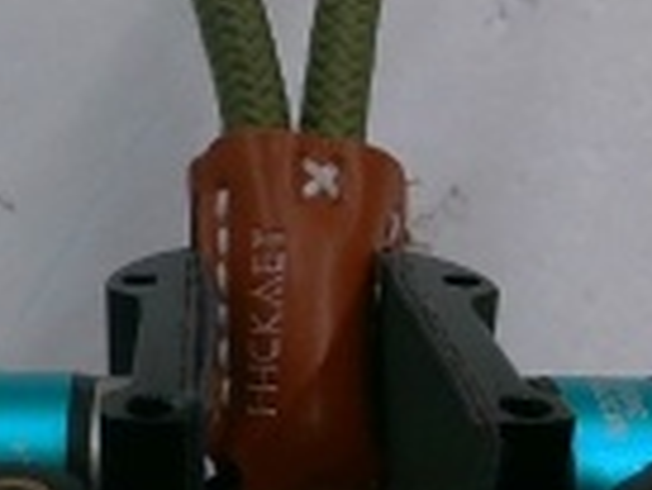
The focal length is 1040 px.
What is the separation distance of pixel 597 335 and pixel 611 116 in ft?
0.106

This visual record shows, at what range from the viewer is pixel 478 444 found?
75 millimetres

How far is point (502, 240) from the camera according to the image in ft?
0.490

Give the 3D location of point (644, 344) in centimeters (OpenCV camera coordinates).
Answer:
(4.3, 1.4, 14.8)

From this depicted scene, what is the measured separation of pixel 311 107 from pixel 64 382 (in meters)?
0.033

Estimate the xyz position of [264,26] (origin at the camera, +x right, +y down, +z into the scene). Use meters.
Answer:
(-0.006, -0.019, 0.092)

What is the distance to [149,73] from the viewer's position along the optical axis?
0.150 m

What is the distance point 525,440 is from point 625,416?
1.2cm

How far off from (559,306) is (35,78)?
81 millimetres

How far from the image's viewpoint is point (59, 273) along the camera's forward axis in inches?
5.55

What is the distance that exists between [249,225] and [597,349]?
0.075 metres

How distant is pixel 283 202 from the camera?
0.285 feet

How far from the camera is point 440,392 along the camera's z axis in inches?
3.23

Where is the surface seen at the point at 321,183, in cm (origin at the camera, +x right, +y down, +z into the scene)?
(-0.1, -0.5, 8.9)

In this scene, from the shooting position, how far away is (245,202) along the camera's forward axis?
87 millimetres

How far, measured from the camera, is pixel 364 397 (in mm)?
93

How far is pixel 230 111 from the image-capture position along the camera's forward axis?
9.0 centimetres
